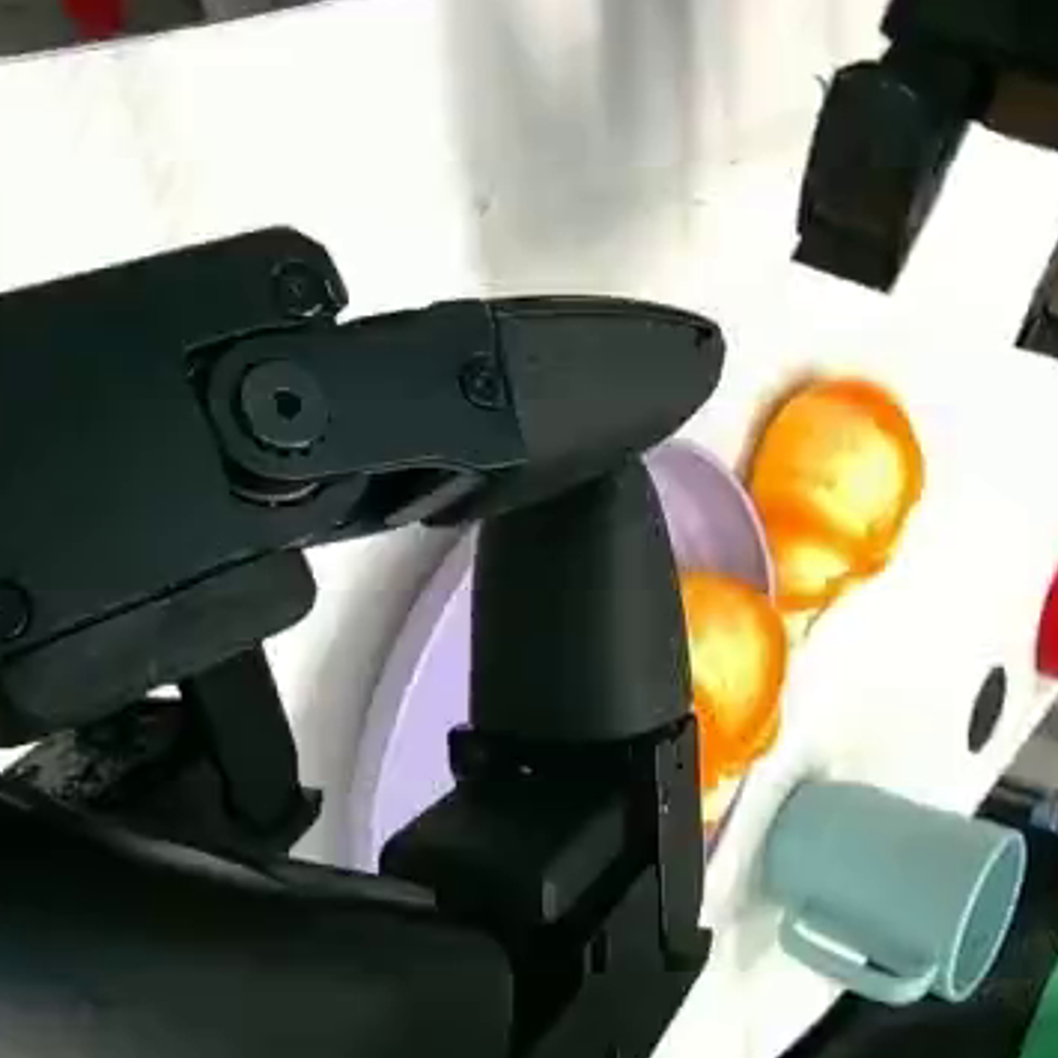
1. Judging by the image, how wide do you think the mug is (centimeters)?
About 11.7 cm.
